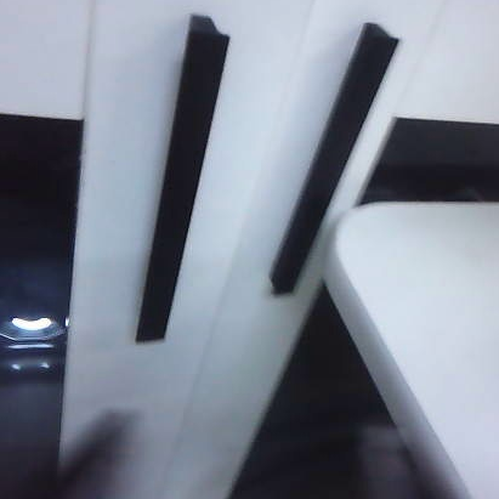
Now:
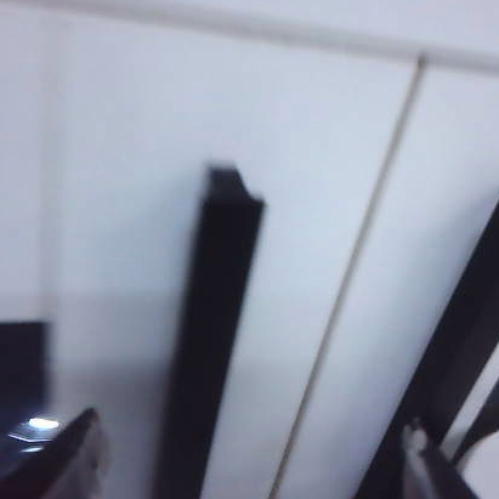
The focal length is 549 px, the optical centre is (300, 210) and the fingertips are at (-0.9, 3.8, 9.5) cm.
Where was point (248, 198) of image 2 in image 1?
[218, 33]
